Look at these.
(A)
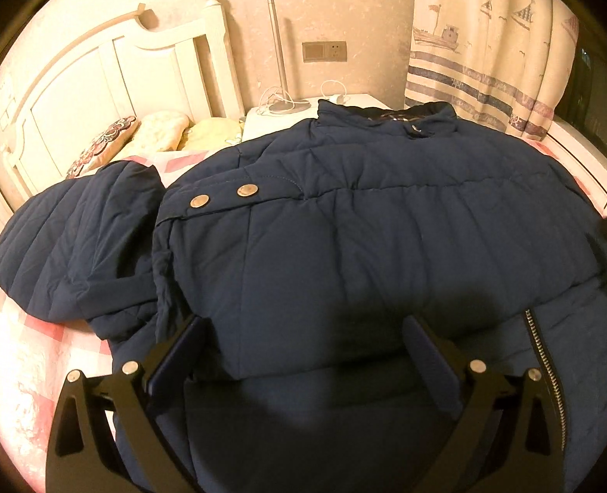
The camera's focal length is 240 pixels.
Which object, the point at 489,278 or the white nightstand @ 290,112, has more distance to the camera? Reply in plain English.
The white nightstand @ 290,112 is the farther one.
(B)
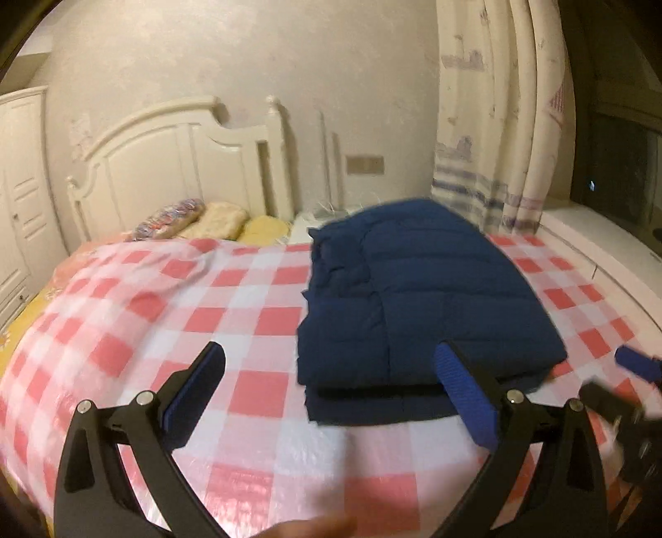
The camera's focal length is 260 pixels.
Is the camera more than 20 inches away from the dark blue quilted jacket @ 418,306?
no
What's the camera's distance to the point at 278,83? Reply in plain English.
It's 35.1 inches away.
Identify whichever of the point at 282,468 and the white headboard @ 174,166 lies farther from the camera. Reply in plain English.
The farther one is the white headboard @ 174,166.
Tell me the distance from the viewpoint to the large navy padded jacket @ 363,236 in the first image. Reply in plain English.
The large navy padded jacket @ 363,236 in the first image sits about 5.0 inches away.
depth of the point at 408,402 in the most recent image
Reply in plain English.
It's roughly 7.6 inches from the lens.
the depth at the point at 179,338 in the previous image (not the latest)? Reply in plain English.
It's 3.3 inches away.
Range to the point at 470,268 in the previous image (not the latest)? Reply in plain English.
Maybe 4.5 inches.
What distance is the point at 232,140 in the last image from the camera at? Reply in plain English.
It's roughly 38.4 inches from the lens.
